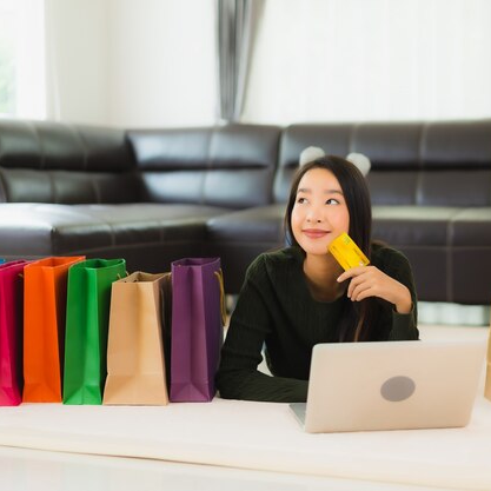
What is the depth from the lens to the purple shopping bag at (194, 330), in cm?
147.3
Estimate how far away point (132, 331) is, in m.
1.46
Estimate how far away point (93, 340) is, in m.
1.48
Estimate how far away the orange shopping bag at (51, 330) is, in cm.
148.9
